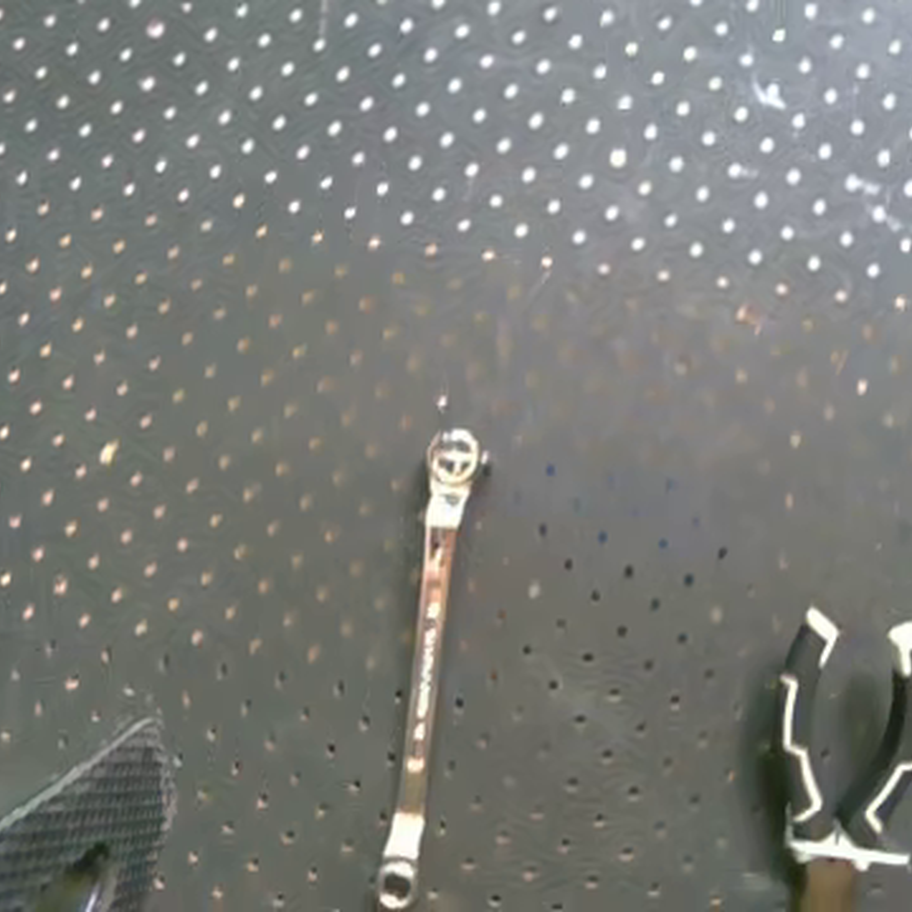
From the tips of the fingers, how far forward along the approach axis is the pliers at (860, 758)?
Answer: Close to 184 millimeters.
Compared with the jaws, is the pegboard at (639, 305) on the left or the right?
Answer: Right, judging by the image.
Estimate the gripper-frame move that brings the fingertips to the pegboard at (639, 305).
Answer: It's 22 millimeters to the right, 26 millimeters down and 280 millimeters forward.
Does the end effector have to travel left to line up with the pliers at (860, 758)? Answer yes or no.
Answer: No
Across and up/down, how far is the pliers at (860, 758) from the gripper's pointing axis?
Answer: The alignment correction needed for the pliers at (860, 758) in the gripper frame is 118 millimeters to the right and 188 millimeters down.
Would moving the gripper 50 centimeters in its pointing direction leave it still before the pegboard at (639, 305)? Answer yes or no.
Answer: No
